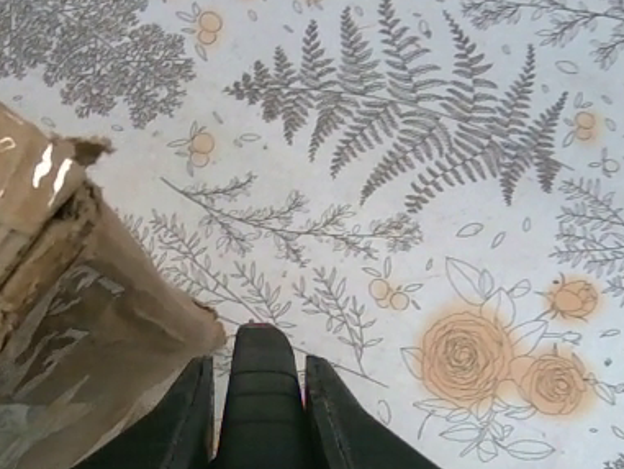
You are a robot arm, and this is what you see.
Question: What's the range from the camera to point 428,169 in mm? Reply in plain English.
Answer: Estimated at 303 mm.

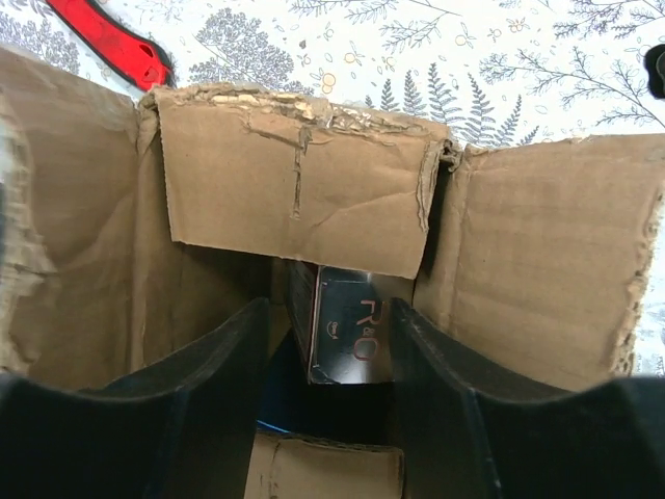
Question: What's the range from the camera to point 382,50 in mm? Reply in plain English.
Answer: Estimated at 328 mm.

